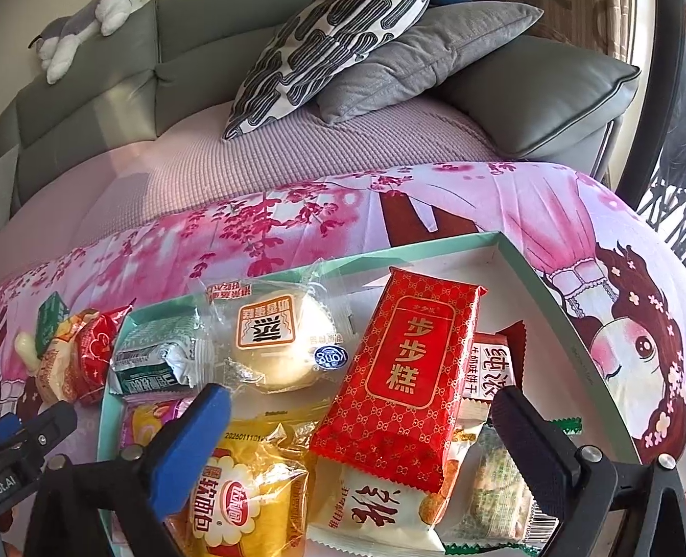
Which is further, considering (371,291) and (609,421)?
(371,291)

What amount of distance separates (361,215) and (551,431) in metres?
0.238

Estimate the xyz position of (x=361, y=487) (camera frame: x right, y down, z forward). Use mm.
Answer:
(7, 92, 117)

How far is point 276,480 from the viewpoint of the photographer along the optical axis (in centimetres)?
11.2

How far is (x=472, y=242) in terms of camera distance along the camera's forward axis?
0.700ft

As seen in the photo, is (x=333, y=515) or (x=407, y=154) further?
(x=407, y=154)

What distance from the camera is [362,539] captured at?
0.103 meters

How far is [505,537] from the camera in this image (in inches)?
3.54

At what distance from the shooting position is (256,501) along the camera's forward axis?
0.101 metres

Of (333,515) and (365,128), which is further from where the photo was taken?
(365,128)

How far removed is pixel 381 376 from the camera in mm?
140

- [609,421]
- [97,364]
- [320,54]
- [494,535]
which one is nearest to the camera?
[494,535]

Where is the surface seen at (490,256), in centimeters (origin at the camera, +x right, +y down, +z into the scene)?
(11.0, -1.7, 21.8)

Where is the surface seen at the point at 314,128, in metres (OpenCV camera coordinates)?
(-0.042, -0.217, 0.417)

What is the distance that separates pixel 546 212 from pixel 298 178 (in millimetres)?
275

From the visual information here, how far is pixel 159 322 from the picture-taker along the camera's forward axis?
0.192m

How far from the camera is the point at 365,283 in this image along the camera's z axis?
21.9 centimetres

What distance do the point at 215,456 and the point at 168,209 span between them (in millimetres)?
367

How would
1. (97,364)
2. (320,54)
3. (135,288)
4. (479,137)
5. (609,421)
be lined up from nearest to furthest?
(609,421) → (97,364) → (135,288) → (320,54) → (479,137)

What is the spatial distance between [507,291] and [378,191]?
15.9 cm

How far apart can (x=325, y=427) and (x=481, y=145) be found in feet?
1.377

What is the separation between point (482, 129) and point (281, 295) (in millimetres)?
419

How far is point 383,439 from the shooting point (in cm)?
12.2
